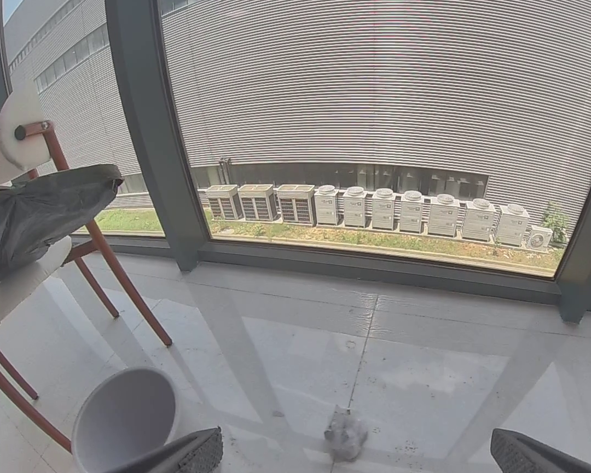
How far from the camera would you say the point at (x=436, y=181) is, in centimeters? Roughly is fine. 80 cm
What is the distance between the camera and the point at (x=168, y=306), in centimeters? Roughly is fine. 102 cm
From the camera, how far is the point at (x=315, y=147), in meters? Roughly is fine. 0.91 m
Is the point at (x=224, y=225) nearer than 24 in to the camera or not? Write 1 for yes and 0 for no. 0
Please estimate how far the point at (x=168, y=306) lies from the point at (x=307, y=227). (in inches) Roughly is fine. 23 in
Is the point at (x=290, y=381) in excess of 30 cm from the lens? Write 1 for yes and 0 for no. 1
